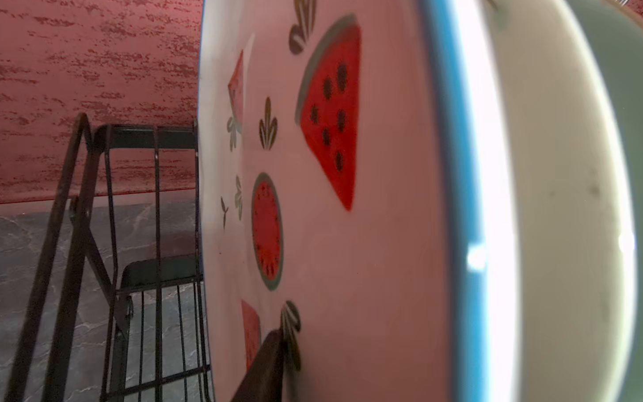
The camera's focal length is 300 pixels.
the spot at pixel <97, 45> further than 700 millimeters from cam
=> no
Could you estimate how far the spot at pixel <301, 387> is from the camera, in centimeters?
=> about 8.8 centimeters
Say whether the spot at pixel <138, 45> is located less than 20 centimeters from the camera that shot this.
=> no
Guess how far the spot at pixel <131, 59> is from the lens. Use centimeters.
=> about 30.6 centimeters
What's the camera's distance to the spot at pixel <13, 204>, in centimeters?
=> about 37.7 centimeters
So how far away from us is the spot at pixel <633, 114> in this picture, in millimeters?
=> about 81 millimeters
